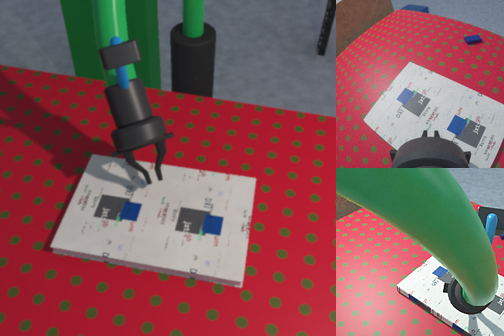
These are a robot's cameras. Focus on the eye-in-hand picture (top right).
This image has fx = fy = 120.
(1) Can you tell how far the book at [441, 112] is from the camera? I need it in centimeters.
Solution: Roughly 20.0 cm.
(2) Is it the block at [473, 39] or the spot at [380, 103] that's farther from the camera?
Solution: The block at [473, 39].
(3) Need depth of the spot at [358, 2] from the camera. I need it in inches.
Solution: Roughly 15.4 in.
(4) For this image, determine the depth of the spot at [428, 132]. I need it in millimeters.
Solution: Roughly 186 mm.
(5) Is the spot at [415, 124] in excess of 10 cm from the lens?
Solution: Yes.
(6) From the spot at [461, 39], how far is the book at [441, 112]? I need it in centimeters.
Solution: Roughly 22.3 cm.
